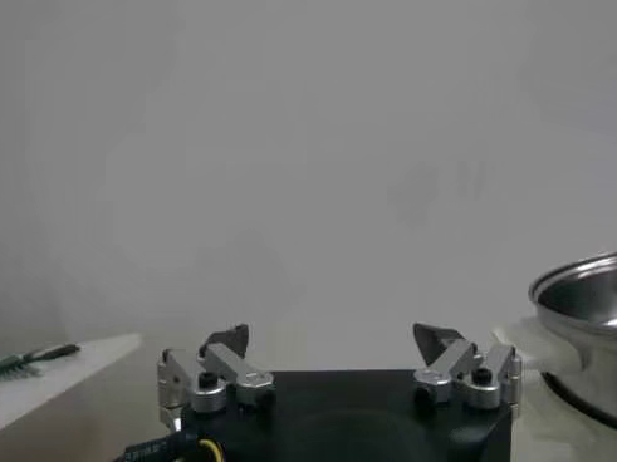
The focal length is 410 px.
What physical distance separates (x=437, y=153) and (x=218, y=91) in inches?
15.05

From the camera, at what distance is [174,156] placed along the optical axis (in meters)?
0.726

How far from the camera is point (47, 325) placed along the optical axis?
786mm

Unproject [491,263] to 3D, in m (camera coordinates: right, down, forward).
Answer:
(0.293, 0.051, 0.655)

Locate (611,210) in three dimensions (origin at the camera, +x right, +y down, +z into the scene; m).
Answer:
(0.463, -0.032, 0.622)

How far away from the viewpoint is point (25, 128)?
77.1 cm

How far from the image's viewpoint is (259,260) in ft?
2.340

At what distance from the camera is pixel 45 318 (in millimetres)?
786

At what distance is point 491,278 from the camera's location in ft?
2.155

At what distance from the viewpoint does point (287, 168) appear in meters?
0.696

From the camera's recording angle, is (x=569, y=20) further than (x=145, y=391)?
No

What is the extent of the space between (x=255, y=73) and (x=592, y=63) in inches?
20.48

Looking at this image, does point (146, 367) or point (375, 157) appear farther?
point (146, 367)

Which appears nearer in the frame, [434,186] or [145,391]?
[434,186]

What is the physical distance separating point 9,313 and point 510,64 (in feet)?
3.279

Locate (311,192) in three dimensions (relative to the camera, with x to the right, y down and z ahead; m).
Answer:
(0.004, -0.064, 0.692)

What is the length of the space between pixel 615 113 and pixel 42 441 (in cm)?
116.9

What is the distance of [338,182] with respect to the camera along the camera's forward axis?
2.242 ft

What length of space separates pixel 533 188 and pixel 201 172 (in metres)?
0.543

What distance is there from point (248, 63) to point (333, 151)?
208 mm

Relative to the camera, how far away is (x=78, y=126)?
75.3 cm
